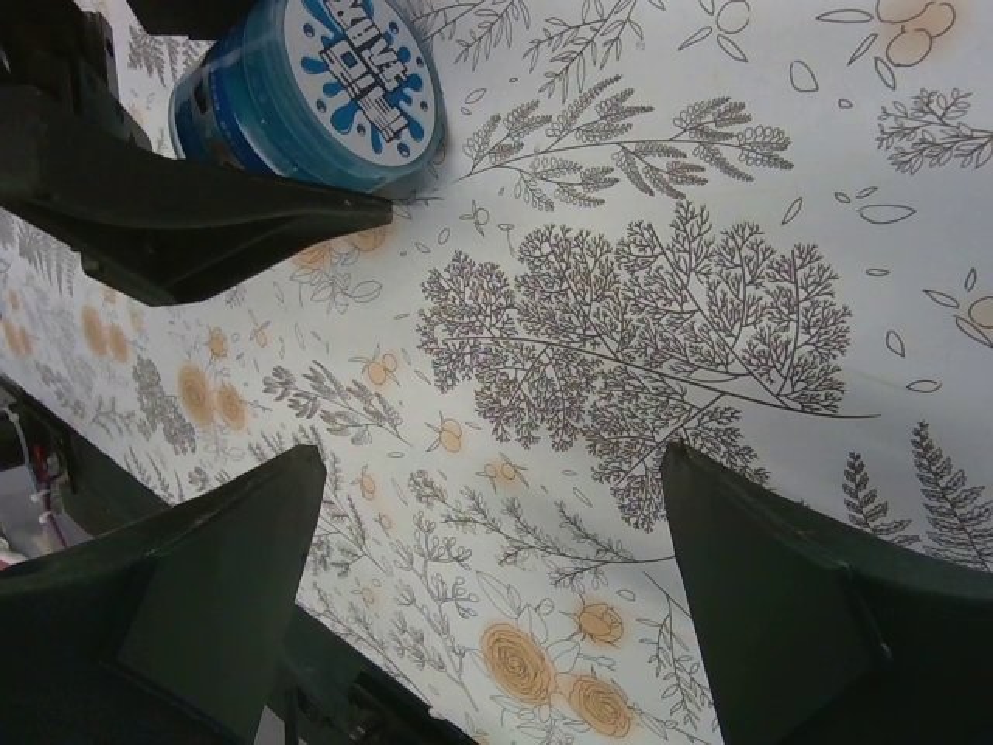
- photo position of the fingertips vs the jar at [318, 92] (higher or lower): lower
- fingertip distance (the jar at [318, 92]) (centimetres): 12.1
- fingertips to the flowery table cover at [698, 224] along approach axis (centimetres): 6.3
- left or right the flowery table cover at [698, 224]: right
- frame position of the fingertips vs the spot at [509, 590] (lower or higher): higher
